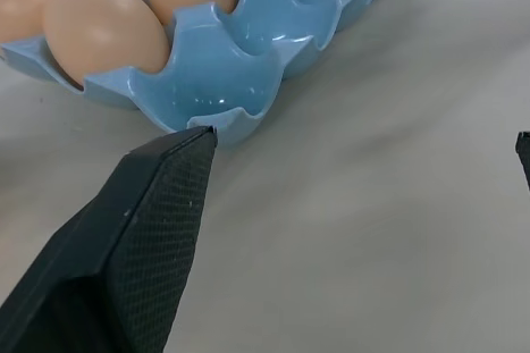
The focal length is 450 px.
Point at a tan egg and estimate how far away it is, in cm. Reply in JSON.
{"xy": [100, 28], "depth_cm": 15.7}
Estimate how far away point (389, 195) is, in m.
0.151
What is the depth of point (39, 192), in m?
0.152
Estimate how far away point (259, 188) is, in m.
0.153
